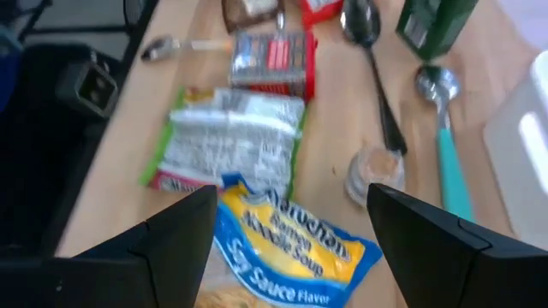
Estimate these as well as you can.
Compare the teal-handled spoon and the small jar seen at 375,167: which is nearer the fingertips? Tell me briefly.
The small jar, it's closer.
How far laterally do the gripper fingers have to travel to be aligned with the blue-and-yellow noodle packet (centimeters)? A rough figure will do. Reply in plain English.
1 cm right to line up with the blue-and-yellow noodle packet.
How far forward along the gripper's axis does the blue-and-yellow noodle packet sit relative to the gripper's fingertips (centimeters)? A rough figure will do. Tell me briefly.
Still 5 cm.
